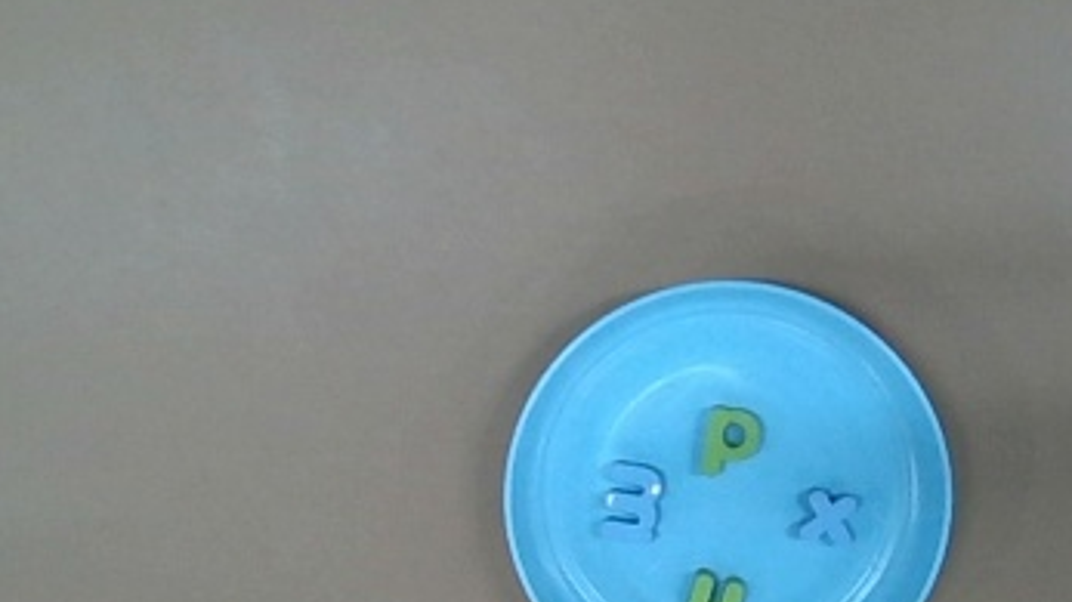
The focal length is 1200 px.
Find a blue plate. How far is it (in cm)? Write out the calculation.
Location: (727, 473)
Edge pixels: (505, 497), (949, 497)
Apparent size = 949 - 505 = 444 px
Actual size: about 20.0 cm
Depth = focal length * actual size / apparent size = 1200 * 20.0 / 444 = 54.1 cm
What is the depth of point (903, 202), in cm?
54.2
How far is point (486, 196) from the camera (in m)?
0.552
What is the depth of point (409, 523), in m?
0.575
